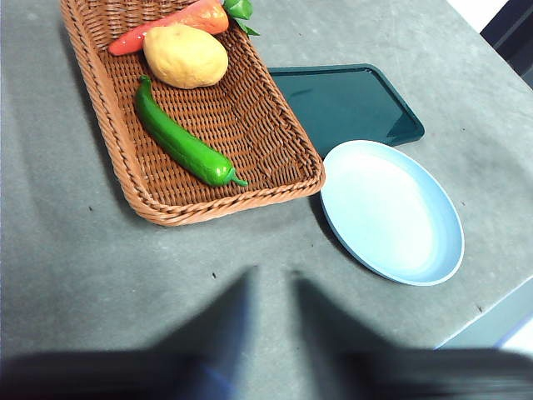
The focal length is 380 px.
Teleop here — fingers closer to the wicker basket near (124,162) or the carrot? the wicker basket
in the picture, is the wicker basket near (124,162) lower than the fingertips no
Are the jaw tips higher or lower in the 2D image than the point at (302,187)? lower
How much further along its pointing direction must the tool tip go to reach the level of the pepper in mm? 240 millimetres
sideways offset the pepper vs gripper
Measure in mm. 89 millimetres to the left
